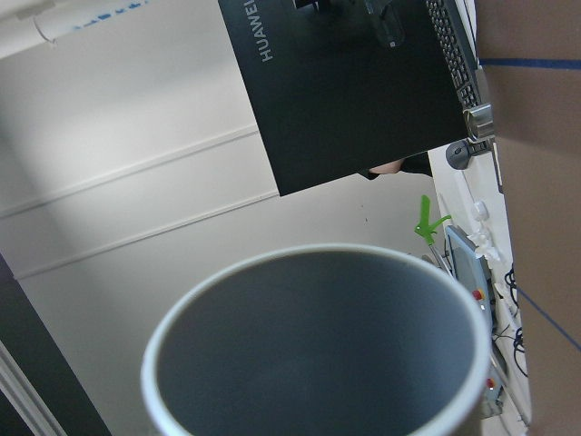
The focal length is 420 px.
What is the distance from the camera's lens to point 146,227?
8.997 feet

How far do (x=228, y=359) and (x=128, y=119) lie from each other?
2.675 meters

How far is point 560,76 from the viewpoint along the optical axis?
1.504 feet

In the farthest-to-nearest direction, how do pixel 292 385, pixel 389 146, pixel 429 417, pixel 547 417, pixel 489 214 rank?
pixel 489 214 > pixel 547 417 > pixel 389 146 > pixel 292 385 > pixel 429 417

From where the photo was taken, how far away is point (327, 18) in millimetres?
676

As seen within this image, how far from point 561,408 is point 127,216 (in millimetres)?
2536

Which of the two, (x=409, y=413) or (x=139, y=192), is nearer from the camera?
(x=409, y=413)

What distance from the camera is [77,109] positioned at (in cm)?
252.7

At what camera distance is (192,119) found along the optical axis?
8.365ft

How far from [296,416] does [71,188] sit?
2.869 meters

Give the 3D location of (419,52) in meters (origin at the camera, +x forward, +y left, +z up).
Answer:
(0.674, -0.206, 0.264)

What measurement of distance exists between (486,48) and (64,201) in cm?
271.8

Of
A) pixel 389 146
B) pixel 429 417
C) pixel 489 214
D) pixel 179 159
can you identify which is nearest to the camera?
pixel 429 417

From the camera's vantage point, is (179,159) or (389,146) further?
(179,159)

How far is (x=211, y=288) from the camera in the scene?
0.421 feet

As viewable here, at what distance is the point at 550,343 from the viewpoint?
696mm

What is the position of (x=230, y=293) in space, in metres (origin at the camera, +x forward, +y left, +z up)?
(0.133, 0.020, -0.025)

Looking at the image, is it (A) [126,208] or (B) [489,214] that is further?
(A) [126,208]

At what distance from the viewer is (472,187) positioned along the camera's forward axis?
1085mm

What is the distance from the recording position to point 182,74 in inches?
97.57

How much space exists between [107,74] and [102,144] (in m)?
0.418

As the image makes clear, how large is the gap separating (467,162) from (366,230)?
1747 mm

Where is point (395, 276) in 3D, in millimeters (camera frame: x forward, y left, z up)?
(130, -32, -19)
